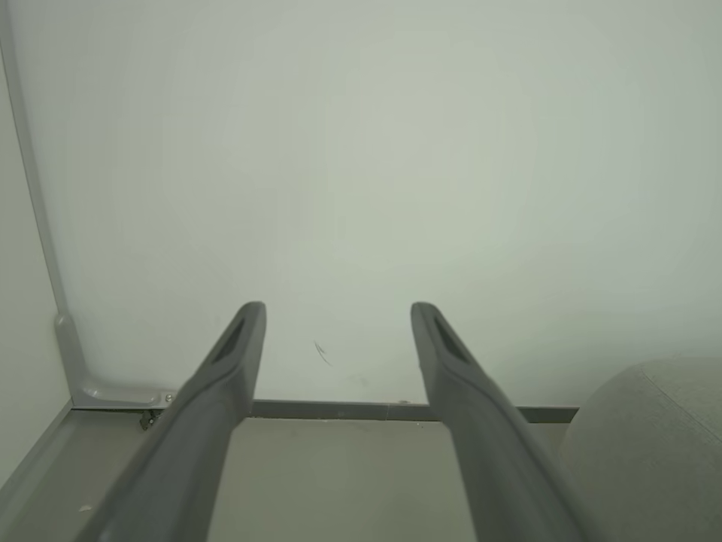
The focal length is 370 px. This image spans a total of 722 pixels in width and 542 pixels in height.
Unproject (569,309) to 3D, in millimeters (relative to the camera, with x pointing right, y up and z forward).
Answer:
(429, -78, 754)

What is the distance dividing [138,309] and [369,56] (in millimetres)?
594

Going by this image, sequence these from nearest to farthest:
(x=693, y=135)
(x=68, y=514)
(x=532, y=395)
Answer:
(x=68, y=514), (x=693, y=135), (x=532, y=395)

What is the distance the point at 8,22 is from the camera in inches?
19.05

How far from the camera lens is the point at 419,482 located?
0.684 metres

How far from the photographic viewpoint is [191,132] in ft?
1.869

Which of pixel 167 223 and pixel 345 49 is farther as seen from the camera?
pixel 167 223

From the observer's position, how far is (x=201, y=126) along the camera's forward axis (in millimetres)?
568

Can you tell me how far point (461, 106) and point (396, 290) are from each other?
1.086 ft

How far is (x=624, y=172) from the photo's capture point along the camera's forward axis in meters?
0.647

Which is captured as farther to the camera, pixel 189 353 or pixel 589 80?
pixel 189 353

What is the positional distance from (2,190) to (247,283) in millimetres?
385

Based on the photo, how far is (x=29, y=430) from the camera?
1.750 ft

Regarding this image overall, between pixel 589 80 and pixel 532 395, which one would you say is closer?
pixel 589 80

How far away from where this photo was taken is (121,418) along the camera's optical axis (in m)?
0.711

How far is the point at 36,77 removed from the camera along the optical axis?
517 millimetres

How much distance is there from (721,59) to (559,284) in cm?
44.0

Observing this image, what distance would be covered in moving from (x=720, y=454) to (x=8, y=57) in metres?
1.063

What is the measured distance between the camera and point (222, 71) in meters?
0.542

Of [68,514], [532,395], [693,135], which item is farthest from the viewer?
[532,395]

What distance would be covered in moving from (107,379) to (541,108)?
943mm

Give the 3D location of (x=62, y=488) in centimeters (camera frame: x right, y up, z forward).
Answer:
(-50.9, -37.1, 55.8)

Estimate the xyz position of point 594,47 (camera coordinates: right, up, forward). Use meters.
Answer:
(0.355, 0.340, 0.560)
